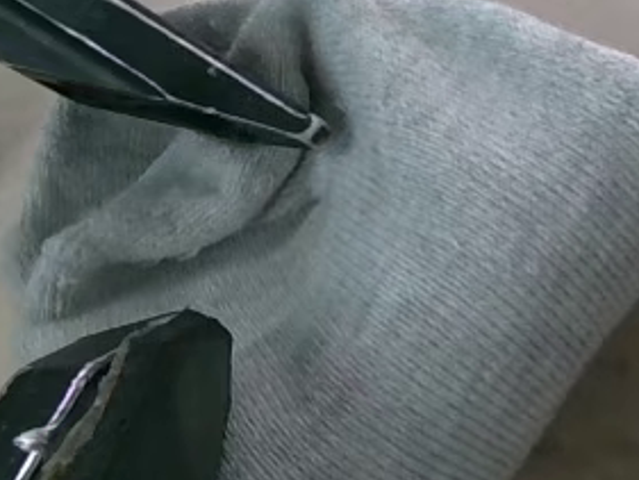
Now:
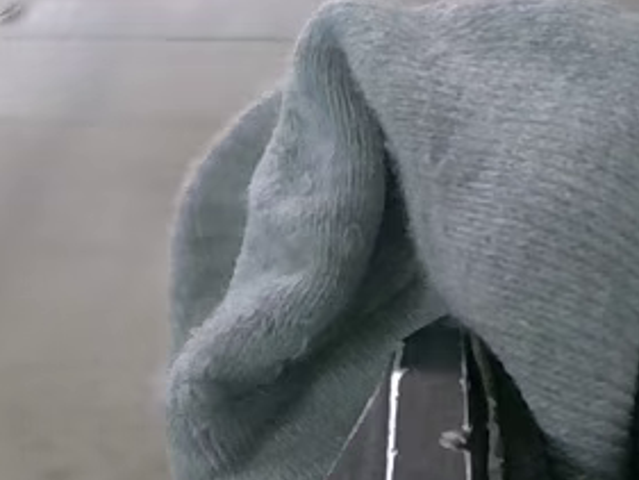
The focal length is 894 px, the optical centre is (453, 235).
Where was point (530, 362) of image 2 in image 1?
moved
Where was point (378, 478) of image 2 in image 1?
on the gripper
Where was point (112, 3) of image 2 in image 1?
out of view
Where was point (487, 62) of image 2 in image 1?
moved
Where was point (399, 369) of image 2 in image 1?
on the gripper
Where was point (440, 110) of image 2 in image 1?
moved
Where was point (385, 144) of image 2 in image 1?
moved
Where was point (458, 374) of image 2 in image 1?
on the gripper
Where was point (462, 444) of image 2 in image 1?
on the gripper
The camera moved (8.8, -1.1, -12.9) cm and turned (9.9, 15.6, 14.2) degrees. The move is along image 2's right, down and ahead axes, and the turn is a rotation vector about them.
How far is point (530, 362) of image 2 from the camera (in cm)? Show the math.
Same point in image 1: it moved, so can't triangulate
Depth ≈ 7.3 cm
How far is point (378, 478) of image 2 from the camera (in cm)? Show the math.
Same point in image 1: it moves with the camera, so can't triangulate
Depth ≈ 6.5 cm
